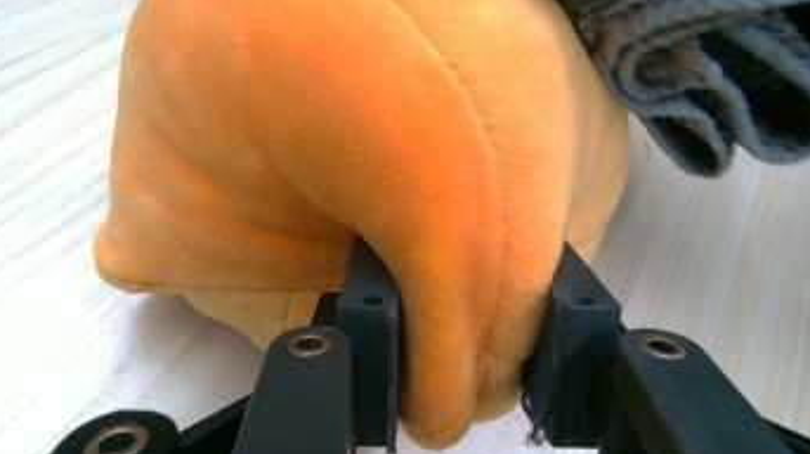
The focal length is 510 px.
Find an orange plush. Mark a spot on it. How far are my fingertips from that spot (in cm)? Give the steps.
Where the fingertips would meet: at (456, 250), depth ≈ 11.2 cm
Orange plush: at (383, 159), depth ≈ 7.1 cm
Forward = object depth - fingertip depth = 7.1 - 11.2 = -4.1 cm
Right of the fingertips ≈ -1.4 cm
Down from the fingertips ≈ -1.3 cm
Distance = √(forward² + right² + down²) = √((-4.1)² + (-1.4)² + (-1.3)²) = 4.5 cm
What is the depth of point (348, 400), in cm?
6.1
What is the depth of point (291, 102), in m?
0.07
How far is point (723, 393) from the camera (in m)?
0.06
